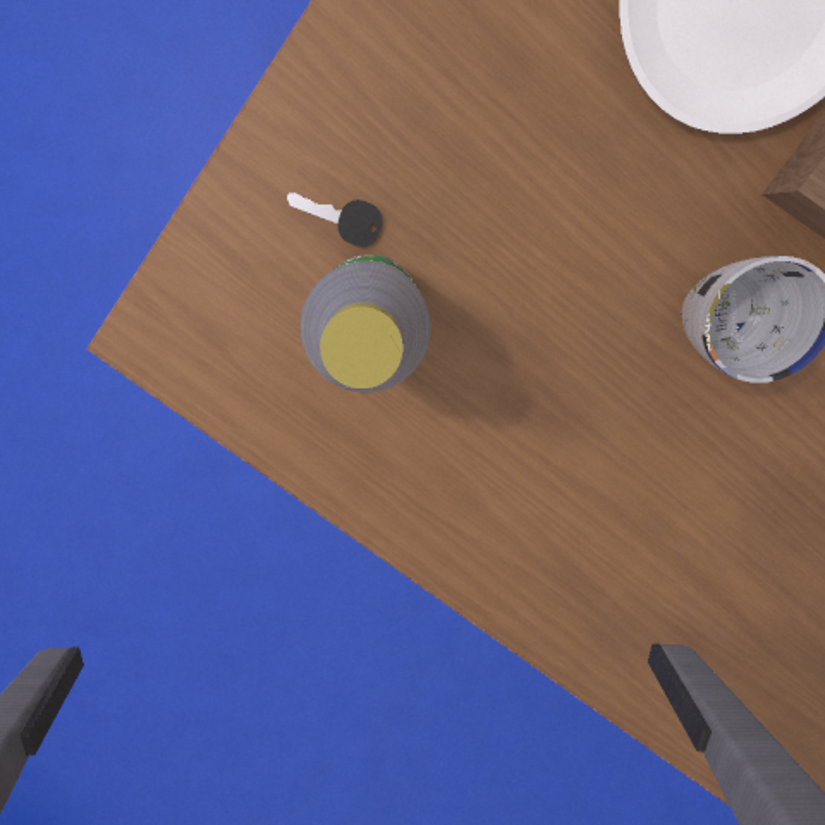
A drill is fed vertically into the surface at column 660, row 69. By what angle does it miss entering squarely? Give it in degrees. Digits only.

23

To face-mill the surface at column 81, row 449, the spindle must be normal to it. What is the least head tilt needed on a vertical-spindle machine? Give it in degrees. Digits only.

0

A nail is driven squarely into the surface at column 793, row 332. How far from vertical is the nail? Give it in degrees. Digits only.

80

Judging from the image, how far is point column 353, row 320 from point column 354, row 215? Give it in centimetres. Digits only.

14.9

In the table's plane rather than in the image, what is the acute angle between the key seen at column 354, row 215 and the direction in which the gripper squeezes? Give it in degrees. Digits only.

20

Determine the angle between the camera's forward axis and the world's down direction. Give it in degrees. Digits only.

17

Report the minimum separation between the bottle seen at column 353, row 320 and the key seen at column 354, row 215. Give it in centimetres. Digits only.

0.4

